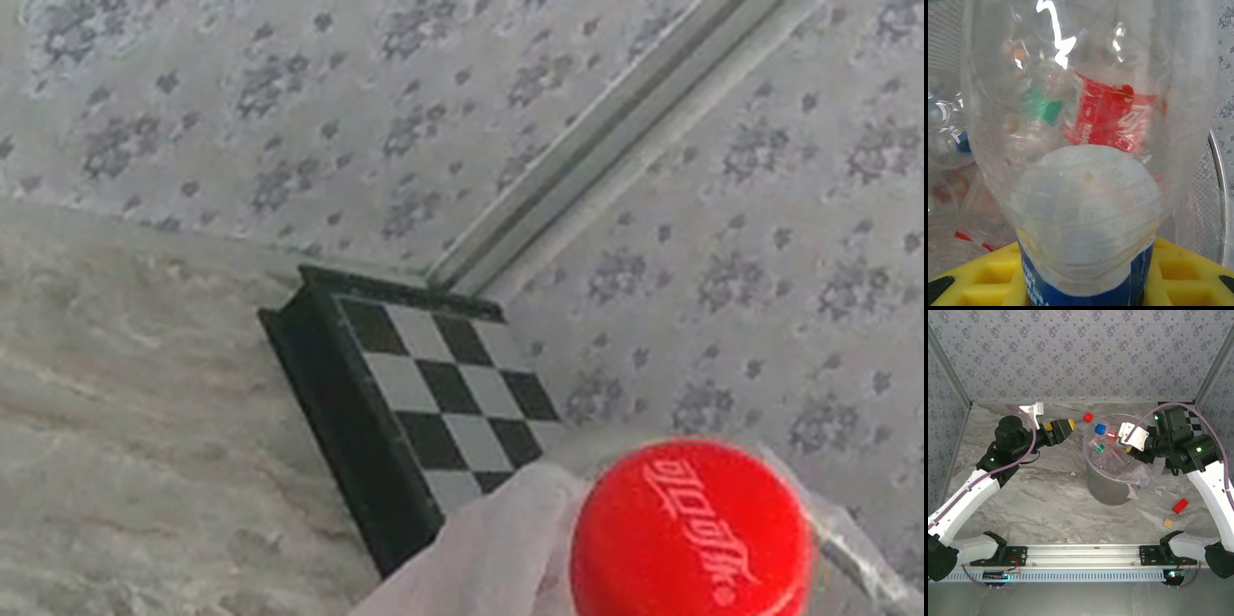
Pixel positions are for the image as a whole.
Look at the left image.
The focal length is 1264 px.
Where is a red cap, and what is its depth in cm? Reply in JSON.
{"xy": [687, 563], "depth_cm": 15.1}
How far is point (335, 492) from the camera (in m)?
0.674
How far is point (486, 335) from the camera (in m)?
0.811
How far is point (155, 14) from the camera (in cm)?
59.9
